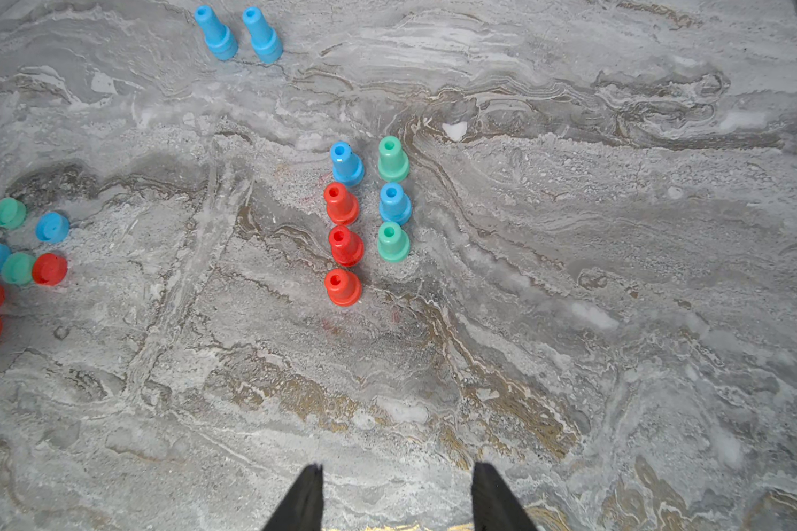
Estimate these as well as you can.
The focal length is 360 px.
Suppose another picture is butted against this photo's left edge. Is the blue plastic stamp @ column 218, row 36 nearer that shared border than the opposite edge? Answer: yes
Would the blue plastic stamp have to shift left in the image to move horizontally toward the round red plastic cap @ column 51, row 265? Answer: yes
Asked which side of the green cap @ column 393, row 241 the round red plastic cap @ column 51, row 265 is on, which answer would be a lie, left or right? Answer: right
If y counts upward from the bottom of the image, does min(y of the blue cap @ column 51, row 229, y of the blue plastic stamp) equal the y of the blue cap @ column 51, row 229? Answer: yes
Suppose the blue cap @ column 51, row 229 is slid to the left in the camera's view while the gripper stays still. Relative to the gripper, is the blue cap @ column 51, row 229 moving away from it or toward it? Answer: away from it
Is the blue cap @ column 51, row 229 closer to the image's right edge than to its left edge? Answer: no
